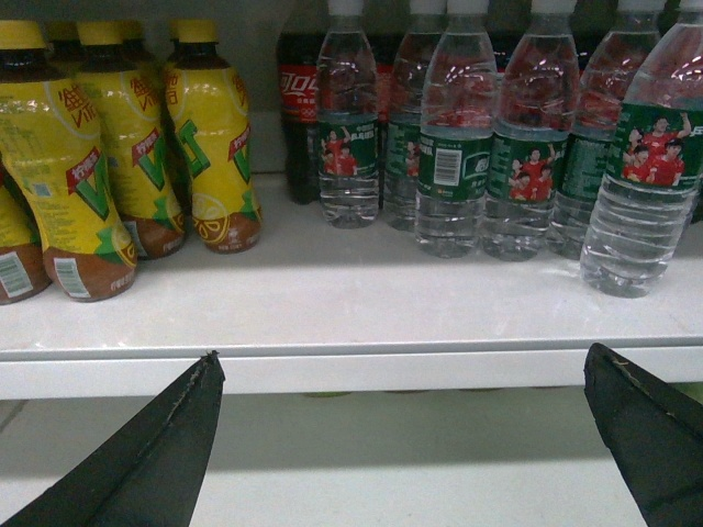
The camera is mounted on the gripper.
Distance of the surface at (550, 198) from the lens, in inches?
15.7

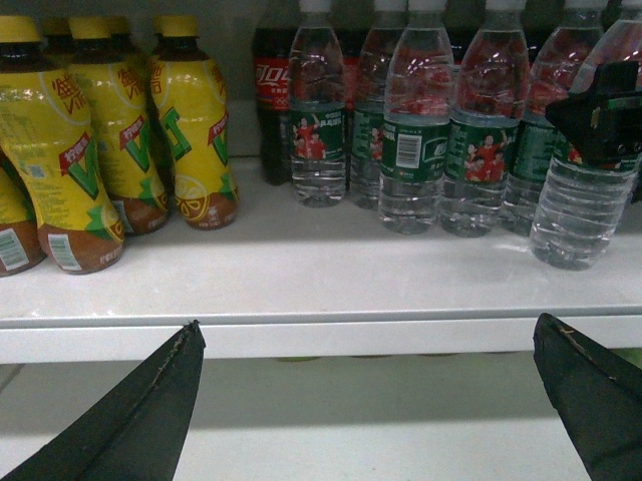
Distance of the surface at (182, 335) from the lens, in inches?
3.6

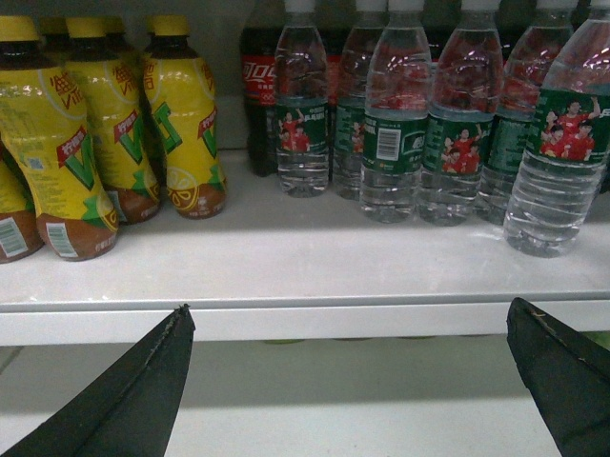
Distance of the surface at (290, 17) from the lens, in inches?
15.9

